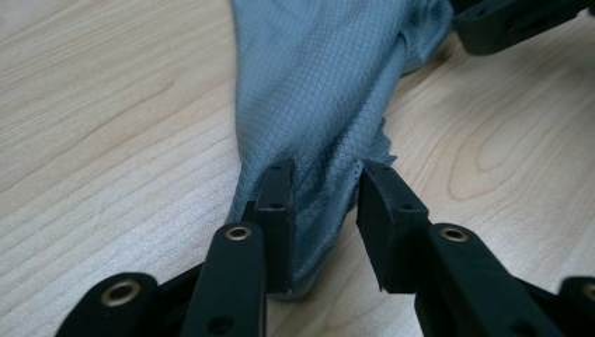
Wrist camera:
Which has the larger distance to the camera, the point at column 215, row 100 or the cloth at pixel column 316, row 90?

The point at column 215, row 100, I'd say.

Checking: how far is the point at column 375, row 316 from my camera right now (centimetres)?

Its depth is about 10.8 cm.

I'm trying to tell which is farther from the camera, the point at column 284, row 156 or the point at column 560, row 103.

The point at column 560, row 103 is further.

